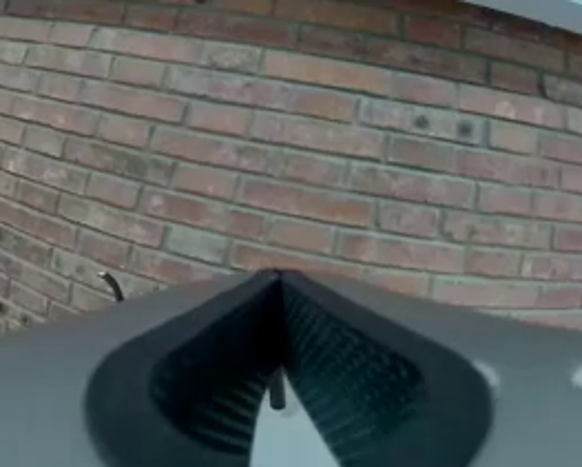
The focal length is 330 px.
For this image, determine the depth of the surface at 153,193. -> 58.4 cm
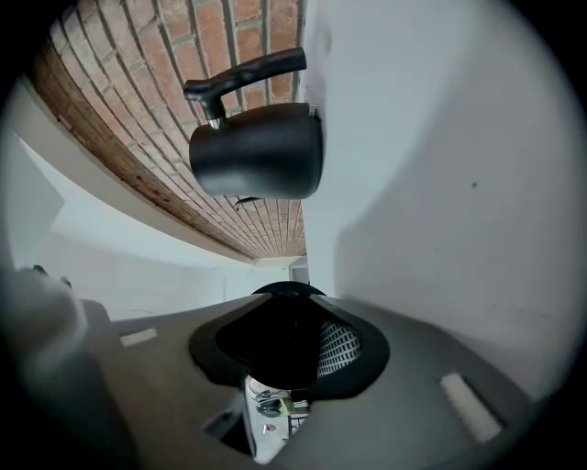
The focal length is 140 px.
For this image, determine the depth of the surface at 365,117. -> 5.9 cm
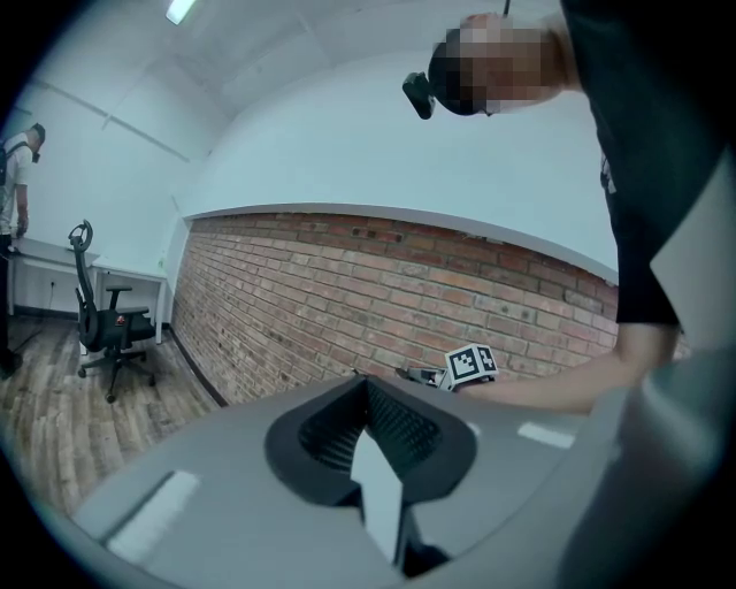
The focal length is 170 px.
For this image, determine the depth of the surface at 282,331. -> 79.2 cm
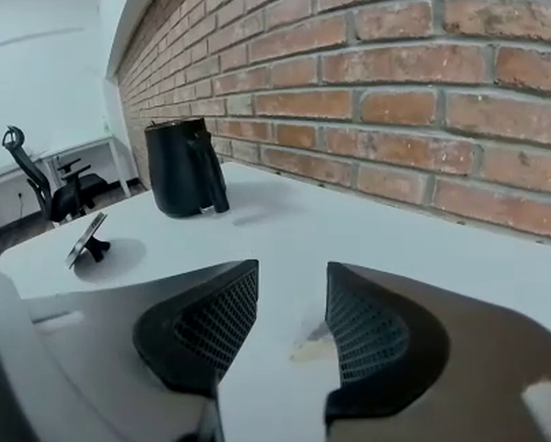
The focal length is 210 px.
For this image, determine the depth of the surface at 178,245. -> 27.9 cm
